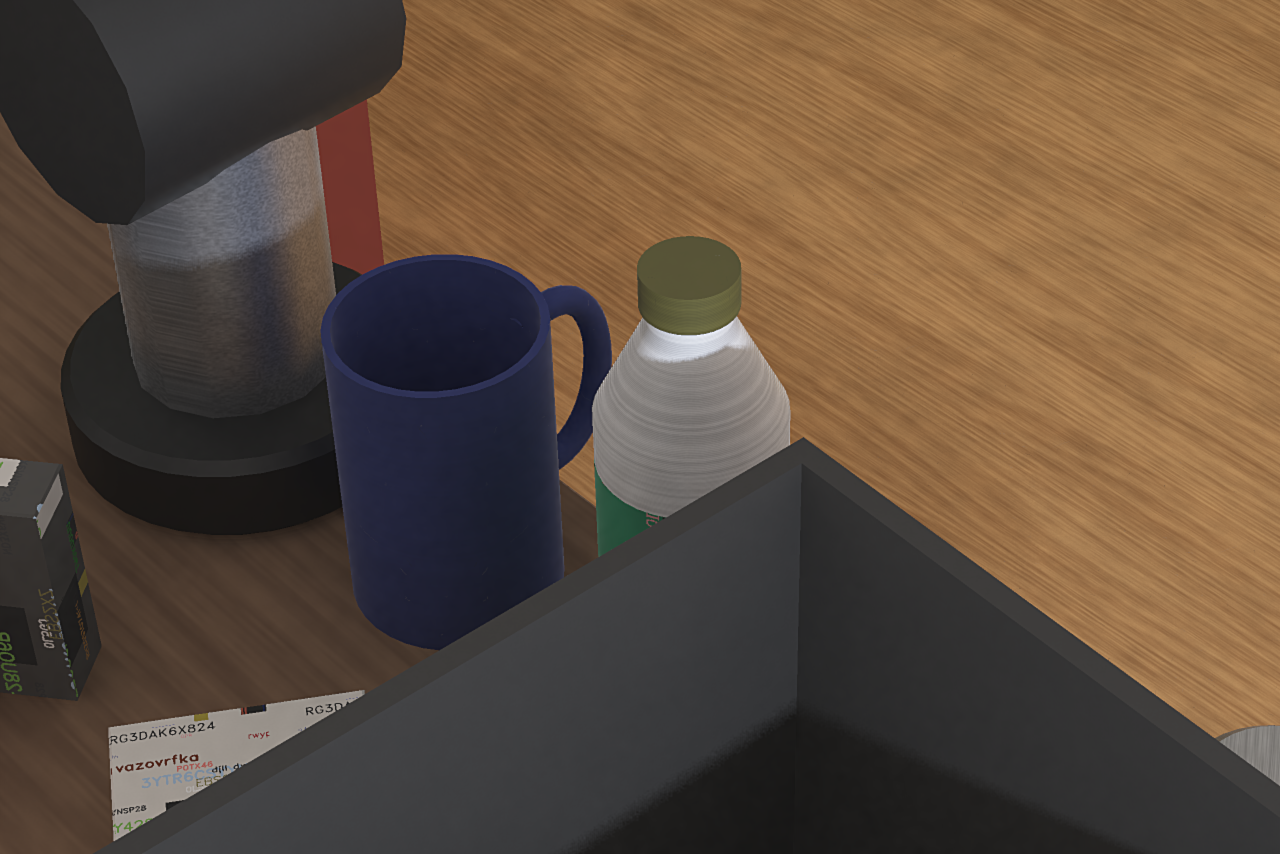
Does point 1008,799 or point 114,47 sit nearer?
point 1008,799

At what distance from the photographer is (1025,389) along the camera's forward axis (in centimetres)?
213.4

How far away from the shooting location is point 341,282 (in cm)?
101.7

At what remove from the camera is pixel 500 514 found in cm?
88.7

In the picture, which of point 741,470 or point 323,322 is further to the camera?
point 323,322

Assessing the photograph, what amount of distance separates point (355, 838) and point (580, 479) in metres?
1.382

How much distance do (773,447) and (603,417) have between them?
0.051m

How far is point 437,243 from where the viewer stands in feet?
7.523

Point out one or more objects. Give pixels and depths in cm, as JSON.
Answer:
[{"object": "mug", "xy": [455, 455], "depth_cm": 86.4}]

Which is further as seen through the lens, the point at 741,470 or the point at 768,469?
the point at 741,470

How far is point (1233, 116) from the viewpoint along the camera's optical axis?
2.406 m

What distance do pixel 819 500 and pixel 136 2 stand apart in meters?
0.271

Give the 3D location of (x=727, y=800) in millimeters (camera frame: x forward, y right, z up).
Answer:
(795, 25, -108)

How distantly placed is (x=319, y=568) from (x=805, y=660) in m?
0.236

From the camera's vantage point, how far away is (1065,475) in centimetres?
205.7

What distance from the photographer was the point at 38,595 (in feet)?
2.872

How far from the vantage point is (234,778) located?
0.652 metres

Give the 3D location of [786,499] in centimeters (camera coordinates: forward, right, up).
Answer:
(73.7, 3.9, -1.9)
